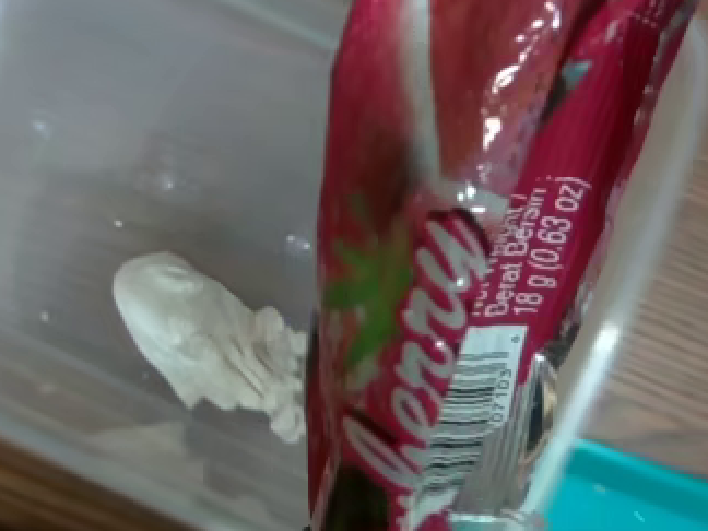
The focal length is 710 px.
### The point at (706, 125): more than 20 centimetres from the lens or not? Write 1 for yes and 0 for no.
1

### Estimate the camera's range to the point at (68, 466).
Roughly 28.2 centimetres

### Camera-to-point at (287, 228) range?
Roughly 29.4 centimetres

